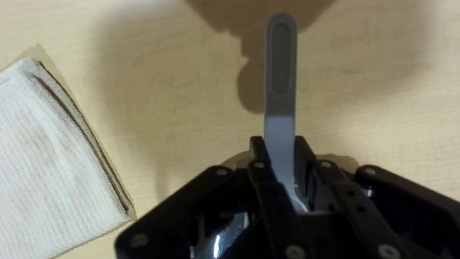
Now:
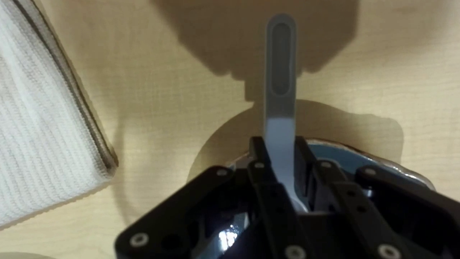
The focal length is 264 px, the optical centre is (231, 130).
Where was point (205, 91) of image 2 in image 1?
[196, 146]
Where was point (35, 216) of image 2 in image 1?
[73, 249]
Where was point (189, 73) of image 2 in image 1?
[183, 133]
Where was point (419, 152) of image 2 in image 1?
hidden
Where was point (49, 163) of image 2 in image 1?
[83, 209]
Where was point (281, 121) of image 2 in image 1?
moved
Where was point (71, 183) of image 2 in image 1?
[99, 224]
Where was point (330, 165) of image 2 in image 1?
on the gripper
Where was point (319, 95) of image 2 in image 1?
hidden
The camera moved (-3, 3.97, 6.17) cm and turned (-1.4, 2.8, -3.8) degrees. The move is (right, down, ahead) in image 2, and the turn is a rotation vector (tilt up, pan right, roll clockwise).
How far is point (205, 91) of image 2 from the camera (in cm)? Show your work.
Same point in image 1: (196, 146)
Lens distortion: small
Without the rotation = (196, 146) rotated by (1.4, -2.8, 3.8) degrees = (182, 137)
Parallax in y = 137 - 91 = 46 px
Pixels from centre = 137 - 130 = 7 px
Depth = (focal length * move down - pixels from centre * move ahead) / parallax = (264 * 3.97 - 7 * 6.17) / 46 = (1048.08 - 43.19) / 46 = 1004.89 / 46 = 21.8 cm
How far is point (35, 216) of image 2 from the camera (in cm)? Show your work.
Same point in image 1: (73, 249)
Lens distortion: small
Without the rotation = (73, 249) rotated by (1.4, -2.8, 3.8) degrees = (49, 234)
Parallax in y = 234 - 216 = 18 px
Pixels from centre = 234 - 130 = 104 px
Depth = (focal length * move down - pixels from centre * move ahead) / parallax = (264 * 3.97 - 104 * 6.17) / 18 = (1048.08 - 641.68) / 18 = 406.4 / 18 = 22.6 cm
